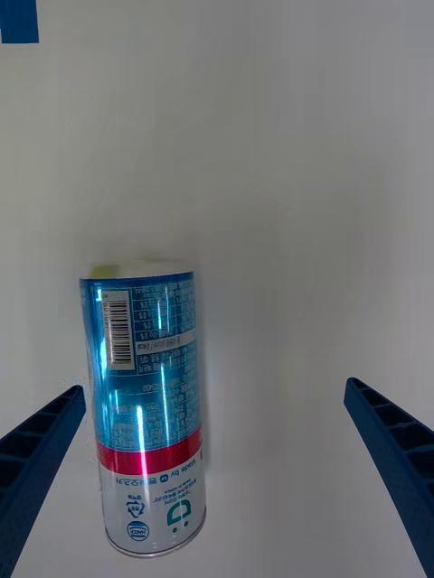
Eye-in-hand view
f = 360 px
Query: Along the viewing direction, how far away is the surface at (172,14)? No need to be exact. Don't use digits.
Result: Eighteen centimetres
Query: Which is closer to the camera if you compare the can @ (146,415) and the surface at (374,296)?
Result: The can @ (146,415)
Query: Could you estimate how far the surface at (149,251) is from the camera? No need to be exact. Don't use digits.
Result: Nineteen centimetres
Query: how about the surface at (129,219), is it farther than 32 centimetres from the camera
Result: Nope
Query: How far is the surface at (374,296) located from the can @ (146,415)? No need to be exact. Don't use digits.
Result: Thirteen centimetres
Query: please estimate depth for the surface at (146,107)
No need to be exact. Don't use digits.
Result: Eighteen centimetres
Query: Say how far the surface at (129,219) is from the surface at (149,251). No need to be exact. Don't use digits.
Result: Two centimetres
